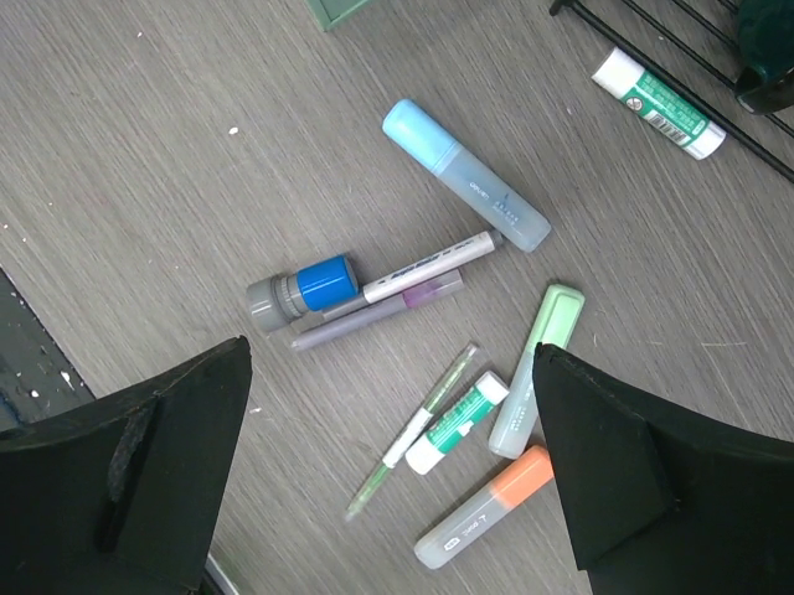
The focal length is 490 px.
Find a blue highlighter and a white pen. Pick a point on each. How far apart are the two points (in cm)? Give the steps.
Blue highlighter: pixel (465, 177), depth ~ 28.5 cm
White pen: pixel (428, 263), depth ~ 30.2 cm
Difference across the image ~ 5.3 cm
Depth difference = 30.2 - 28.5 = 1.7 cm
Straight-line distance = sqrt(difference across the image**2 + depth difference**2) = sqrt(5.3**2 + 1.7**2) = 5.6 cm
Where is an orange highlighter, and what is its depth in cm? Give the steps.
Position in the image: (484, 508)
Opposite edges: (475, 495), (496, 522)
Size in pixels = sqrt((496 - 475)**2 + (522 - 495)**2) = 34 px
Physical size ~ 2.3 cm
Depth = focal length * physical size / size in pixels = 490 * 2.3 / 34 = 33.1 cm
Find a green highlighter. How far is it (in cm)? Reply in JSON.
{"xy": [553, 324], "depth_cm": 29.7}
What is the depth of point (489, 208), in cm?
28.8
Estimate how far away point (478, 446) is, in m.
0.33
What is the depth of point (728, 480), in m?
0.06
